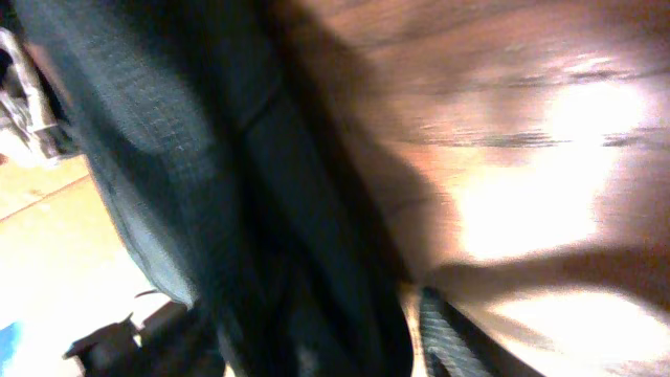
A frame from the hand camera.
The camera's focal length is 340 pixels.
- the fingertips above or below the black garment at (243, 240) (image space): below
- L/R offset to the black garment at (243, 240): 0.019m left
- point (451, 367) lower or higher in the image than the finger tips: lower
